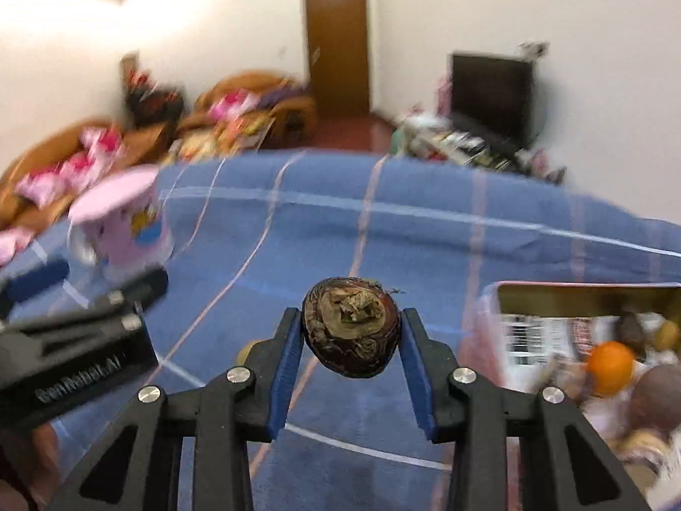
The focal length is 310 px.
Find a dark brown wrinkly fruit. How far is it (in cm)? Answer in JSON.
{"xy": [351, 327], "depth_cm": 10.4}
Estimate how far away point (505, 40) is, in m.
1.305
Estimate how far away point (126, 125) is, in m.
3.157
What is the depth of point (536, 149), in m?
1.283
